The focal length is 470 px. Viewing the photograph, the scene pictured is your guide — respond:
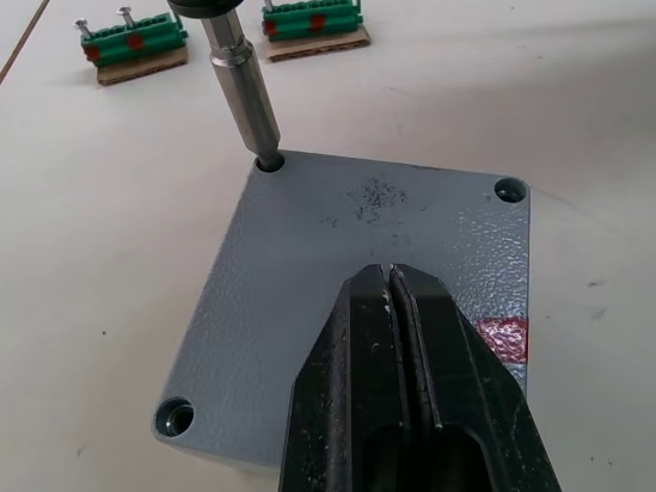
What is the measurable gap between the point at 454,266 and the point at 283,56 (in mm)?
161

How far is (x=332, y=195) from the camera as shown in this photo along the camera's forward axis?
0.12 metres

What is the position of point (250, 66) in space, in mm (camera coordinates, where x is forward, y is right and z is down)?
(98, -16, -38)

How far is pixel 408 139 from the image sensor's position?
198mm

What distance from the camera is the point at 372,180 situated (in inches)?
4.74

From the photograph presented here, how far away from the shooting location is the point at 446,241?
11.1cm

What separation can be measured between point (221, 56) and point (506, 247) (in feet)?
0.25

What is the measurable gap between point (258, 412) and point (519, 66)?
19.9cm

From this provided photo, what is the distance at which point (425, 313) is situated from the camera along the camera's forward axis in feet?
0.24

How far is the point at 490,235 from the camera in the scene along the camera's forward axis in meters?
0.11

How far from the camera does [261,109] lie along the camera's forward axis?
0.346ft

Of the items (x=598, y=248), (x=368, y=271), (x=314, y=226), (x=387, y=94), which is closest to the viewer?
(x=368, y=271)

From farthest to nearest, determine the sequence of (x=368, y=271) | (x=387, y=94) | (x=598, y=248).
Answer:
(x=387, y=94) → (x=598, y=248) → (x=368, y=271)

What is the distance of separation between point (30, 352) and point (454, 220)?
0.493ft

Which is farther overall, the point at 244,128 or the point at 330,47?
the point at 330,47

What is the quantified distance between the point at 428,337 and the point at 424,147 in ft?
0.46

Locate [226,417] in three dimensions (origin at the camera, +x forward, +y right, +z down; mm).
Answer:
(94, -20, 34)

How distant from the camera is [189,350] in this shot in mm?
102

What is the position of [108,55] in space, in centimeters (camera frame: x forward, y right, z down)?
(21.9, -10.3, -8.9)

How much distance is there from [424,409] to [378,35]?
0.21 meters

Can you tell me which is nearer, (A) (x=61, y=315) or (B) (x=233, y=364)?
(B) (x=233, y=364)

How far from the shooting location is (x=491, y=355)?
0.07 m

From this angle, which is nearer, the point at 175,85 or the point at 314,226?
the point at 314,226
